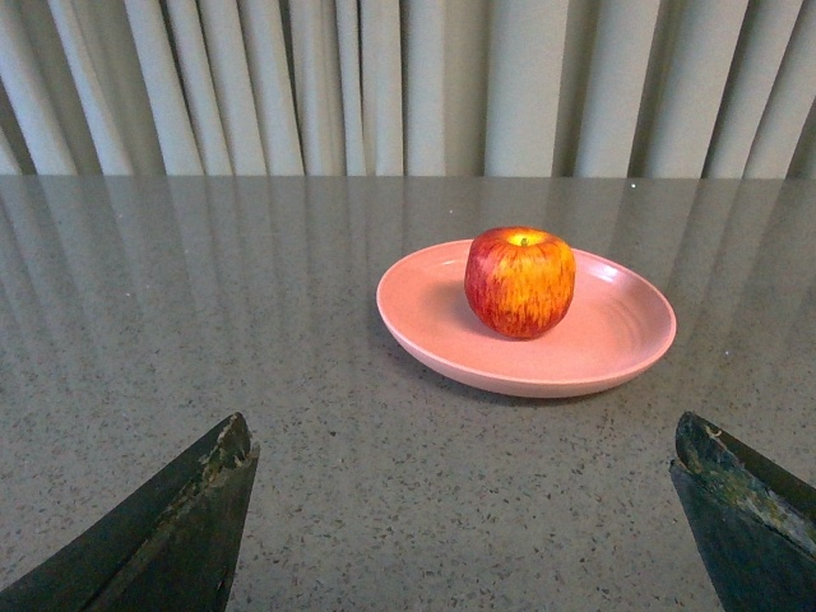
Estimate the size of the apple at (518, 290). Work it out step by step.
Actual span: about 7.1 cm
Opposite edges: (513, 336), (525, 227)
Span in pixels = sqrt((525 - 513)^2 + (336 - 227)^2) = 110 px
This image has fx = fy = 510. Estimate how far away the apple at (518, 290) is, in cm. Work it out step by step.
Depth = focal length * actual span / span in pixels = 510 * 7.1 / 110 = 32.9 cm
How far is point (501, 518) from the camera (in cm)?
22.1
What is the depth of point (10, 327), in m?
0.36
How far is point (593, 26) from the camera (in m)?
0.64
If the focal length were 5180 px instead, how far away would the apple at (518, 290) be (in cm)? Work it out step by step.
Depth = focal length * actual span / span in pixels = 5180 * 7.1 / 110 = 334.3 cm
